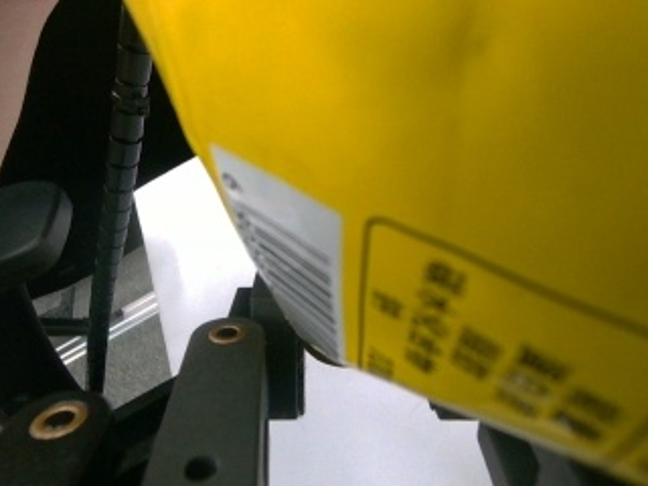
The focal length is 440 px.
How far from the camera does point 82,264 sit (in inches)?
44.54

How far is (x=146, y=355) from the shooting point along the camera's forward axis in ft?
3.609

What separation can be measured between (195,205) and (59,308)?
3.755 feet

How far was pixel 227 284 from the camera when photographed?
0.281 m

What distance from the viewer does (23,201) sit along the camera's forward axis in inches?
10.16

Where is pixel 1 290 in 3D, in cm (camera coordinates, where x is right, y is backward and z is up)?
(-17.2, -23.1, -2.5)

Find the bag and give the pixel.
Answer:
(501,203)

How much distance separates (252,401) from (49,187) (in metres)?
0.262

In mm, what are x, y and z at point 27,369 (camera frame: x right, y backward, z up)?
(-199, -291, -85)

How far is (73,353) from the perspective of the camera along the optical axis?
116.6 cm

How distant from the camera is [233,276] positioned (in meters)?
0.284

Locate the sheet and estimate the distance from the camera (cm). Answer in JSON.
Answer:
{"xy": [197, 244], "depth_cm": 31.8}

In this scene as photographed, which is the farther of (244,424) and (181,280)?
(181,280)

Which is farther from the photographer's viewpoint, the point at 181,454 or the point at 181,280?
the point at 181,280

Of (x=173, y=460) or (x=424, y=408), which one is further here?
(x=424, y=408)

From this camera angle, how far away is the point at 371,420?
196 mm

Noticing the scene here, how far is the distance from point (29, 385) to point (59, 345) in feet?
3.461

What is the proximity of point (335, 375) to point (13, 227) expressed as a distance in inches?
7.63

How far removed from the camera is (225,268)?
0.292 meters
